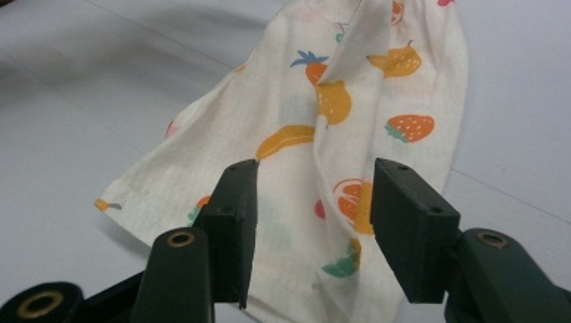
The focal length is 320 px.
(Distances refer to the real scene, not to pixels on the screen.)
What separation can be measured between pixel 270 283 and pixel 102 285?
0.084 meters

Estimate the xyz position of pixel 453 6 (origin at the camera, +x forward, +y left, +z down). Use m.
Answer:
(0.227, -0.119, -0.110)

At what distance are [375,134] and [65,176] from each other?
19.3 cm

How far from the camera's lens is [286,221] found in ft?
0.551

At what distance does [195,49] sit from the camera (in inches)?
10.28

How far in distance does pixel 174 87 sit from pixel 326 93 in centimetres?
11.7

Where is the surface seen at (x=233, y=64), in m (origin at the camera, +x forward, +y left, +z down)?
(0.245, 0.039, -0.074)

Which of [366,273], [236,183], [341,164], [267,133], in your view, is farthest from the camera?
[267,133]

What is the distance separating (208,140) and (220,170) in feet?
0.066

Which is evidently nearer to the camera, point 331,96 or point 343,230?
point 343,230

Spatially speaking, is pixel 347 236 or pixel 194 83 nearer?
pixel 347 236

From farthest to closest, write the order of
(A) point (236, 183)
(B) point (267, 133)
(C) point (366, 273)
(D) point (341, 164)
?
(B) point (267, 133), (D) point (341, 164), (C) point (366, 273), (A) point (236, 183)

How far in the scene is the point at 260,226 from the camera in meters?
0.168

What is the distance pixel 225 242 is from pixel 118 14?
315mm

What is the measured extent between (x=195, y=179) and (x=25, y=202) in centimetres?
10.6

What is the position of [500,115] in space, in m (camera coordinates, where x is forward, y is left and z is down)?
(0.194, -0.131, -0.028)

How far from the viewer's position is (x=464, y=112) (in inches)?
7.80

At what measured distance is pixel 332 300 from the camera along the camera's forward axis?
14.3 centimetres

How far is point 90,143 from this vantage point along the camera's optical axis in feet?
0.700

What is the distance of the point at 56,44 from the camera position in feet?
0.935

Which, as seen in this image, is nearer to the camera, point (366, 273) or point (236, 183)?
point (236, 183)

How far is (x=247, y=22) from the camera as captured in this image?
27.5 centimetres

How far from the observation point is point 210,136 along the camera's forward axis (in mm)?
190
